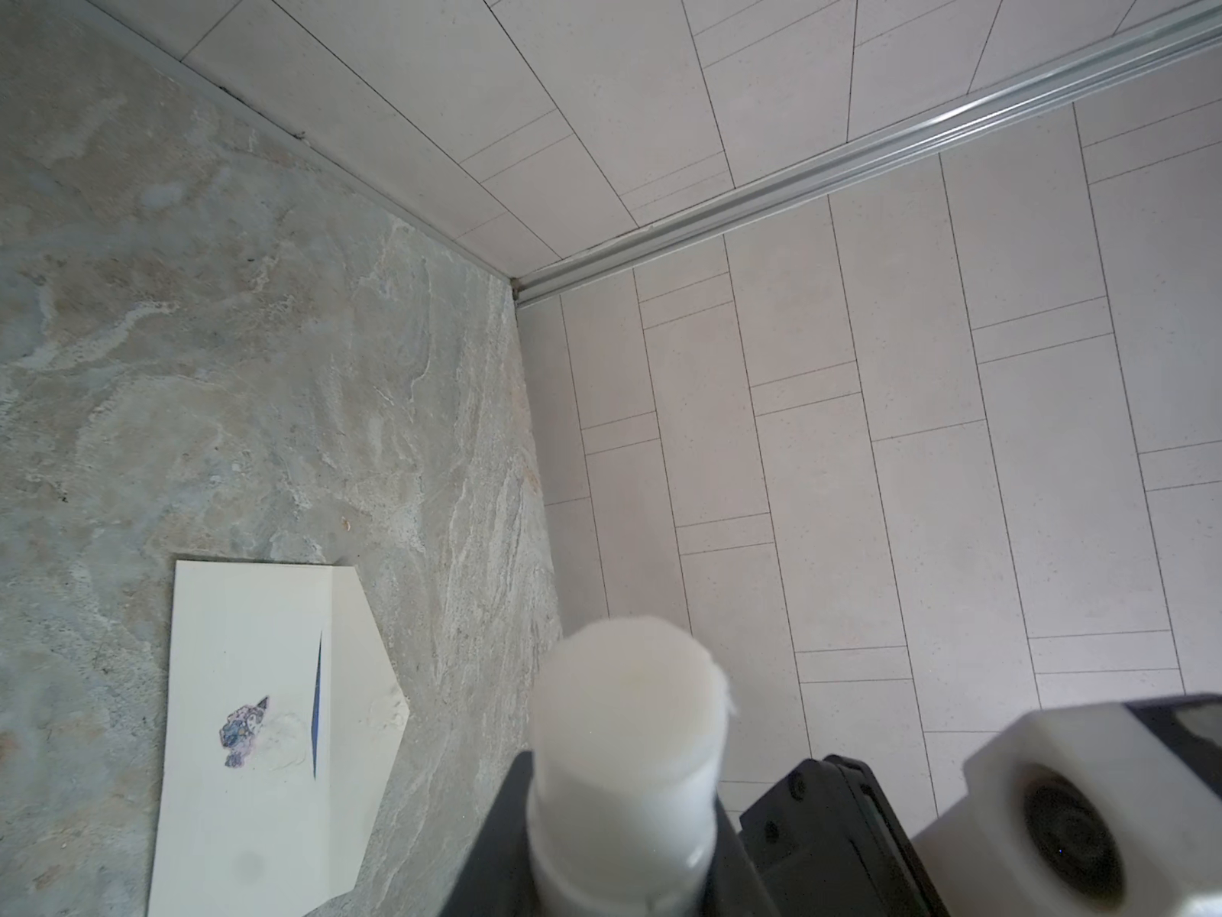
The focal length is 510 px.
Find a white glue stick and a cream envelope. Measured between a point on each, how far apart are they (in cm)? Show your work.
White glue stick: pixel (628, 704), depth ≈ 5.9 cm
Cream envelope: pixel (286, 701), depth ≈ 35.6 cm
Difference across the image ≈ 24.6 cm
Depth difference = 35.6 − 5.9 = 29.7 cm
Total distance = √(difference across the image² + depth difference²) = √(24.6² + 29.7²) = 38.6 cm
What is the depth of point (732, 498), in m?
0.704
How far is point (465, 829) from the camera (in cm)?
49.6
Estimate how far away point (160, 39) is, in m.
0.368
